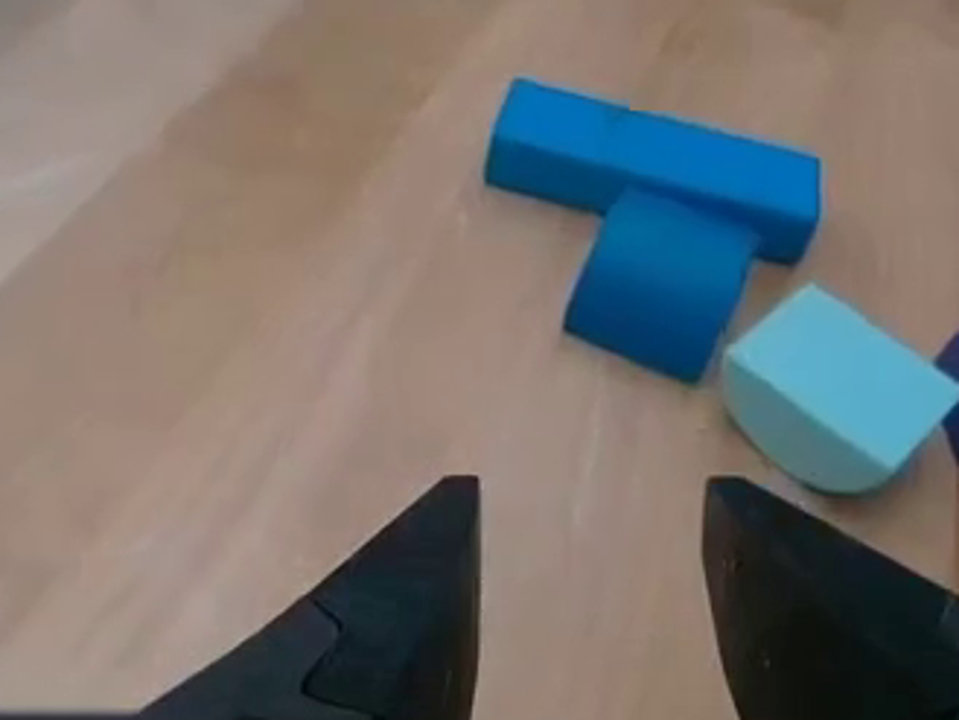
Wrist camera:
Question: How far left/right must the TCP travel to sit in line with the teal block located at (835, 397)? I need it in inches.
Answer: Right: 2 inches.

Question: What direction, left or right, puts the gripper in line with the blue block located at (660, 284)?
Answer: Right.

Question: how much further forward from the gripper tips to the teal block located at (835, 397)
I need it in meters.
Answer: 0.06 meters.

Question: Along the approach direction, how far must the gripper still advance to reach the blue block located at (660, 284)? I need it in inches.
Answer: 3 inches.

